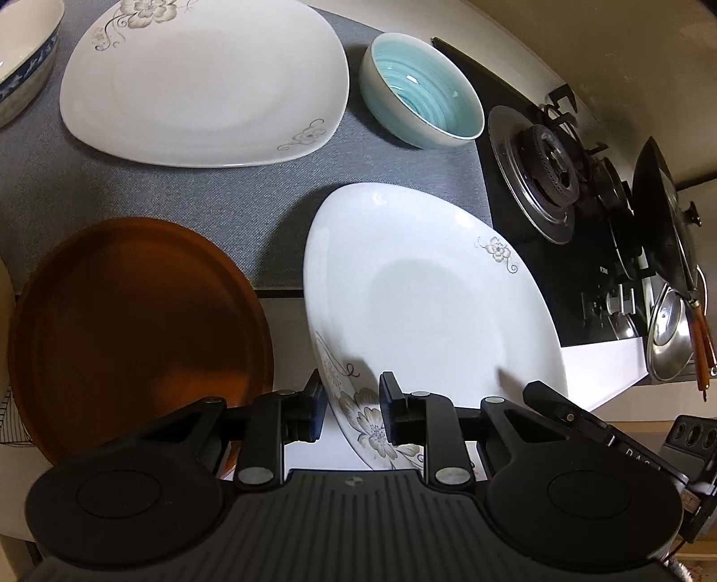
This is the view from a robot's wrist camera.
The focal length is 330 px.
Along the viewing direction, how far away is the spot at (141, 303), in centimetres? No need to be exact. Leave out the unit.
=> 14
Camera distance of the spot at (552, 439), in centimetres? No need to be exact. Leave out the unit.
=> 7
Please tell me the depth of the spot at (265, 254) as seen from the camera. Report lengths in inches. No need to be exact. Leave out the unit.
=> 7
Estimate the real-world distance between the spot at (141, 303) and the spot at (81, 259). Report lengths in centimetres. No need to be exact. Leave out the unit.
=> 4
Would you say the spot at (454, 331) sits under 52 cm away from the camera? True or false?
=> true
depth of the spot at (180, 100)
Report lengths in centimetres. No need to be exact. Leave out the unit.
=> 16
